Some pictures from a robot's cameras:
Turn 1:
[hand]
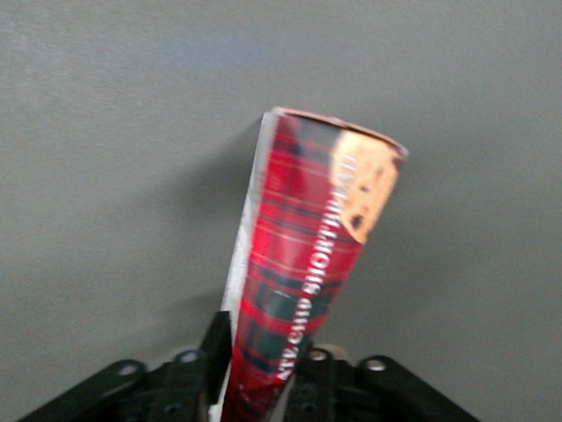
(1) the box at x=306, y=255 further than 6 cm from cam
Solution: yes
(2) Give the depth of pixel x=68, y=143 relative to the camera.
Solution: 15.2 cm
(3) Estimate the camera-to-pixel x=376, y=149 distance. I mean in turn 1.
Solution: 9.3 cm
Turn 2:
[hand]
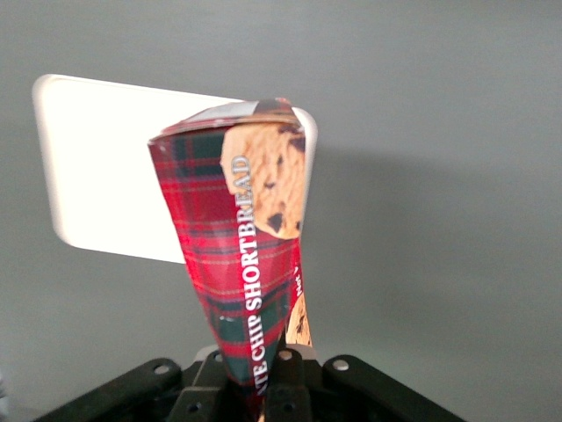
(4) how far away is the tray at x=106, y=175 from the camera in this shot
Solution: 46.4 cm
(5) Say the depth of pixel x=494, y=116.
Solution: 40.0 cm
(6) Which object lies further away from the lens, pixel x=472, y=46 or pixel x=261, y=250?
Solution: pixel x=472, y=46
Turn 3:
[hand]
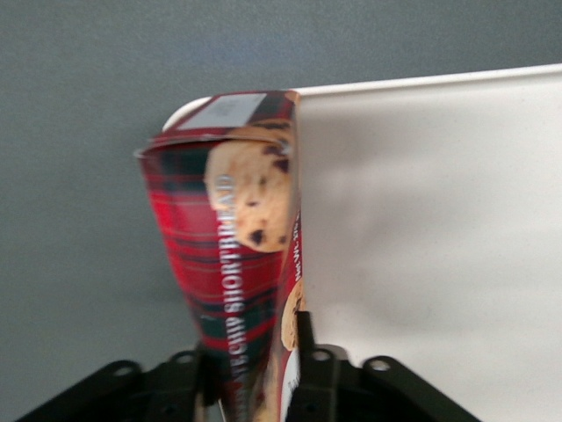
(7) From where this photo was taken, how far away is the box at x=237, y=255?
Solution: 9.5 cm
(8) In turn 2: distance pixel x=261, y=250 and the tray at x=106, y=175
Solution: 44.3 cm
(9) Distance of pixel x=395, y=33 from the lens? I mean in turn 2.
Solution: 37.3 cm
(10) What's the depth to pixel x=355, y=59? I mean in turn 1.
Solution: 16.8 cm
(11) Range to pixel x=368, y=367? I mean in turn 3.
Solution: 10.6 cm
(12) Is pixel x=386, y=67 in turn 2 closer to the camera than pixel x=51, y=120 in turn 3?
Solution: no
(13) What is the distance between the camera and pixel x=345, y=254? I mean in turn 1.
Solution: 10.3 cm
